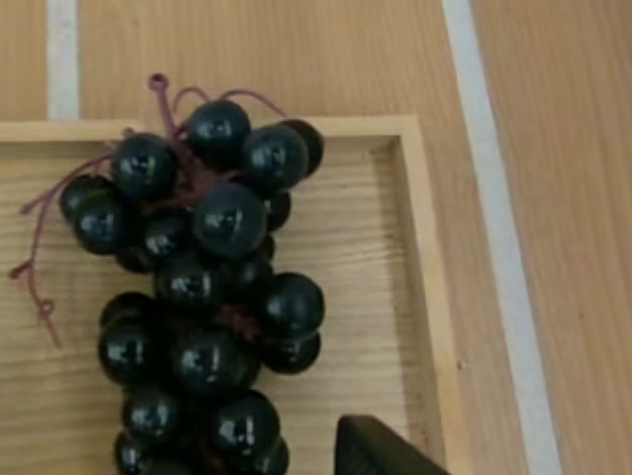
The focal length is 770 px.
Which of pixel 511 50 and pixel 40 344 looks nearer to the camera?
pixel 40 344

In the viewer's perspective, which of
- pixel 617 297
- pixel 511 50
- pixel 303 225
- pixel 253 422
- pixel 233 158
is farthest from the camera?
pixel 511 50

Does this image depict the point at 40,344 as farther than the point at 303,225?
No

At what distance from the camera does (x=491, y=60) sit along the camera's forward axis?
1.085 feet

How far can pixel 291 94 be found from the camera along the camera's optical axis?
0.307m

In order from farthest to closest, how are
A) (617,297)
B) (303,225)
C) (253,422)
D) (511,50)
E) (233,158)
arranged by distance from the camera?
1. (511,50)
2. (617,297)
3. (303,225)
4. (233,158)
5. (253,422)

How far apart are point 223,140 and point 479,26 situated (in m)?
0.149

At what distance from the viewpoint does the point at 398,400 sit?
0.271m

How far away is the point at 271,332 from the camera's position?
230mm

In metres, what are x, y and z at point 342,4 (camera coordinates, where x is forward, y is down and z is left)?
(0.325, -0.097, -0.010)

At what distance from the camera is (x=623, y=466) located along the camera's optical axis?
0.291 meters

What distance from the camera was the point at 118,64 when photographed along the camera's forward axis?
297mm

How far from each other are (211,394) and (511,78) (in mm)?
193

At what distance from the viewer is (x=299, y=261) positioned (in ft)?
0.916

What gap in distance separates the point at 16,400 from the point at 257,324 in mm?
86

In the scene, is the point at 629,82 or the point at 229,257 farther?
the point at 629,82

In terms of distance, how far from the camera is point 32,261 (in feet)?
0.812

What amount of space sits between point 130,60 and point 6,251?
0.092m

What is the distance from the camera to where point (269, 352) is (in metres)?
0.241

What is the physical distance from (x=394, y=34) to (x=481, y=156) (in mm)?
62

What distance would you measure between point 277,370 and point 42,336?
81 millimetres

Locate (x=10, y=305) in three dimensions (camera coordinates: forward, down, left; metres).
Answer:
(0.253, 0.023, 0.104)

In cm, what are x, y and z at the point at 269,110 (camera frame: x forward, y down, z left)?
(30.3, -5.0, 1.9)
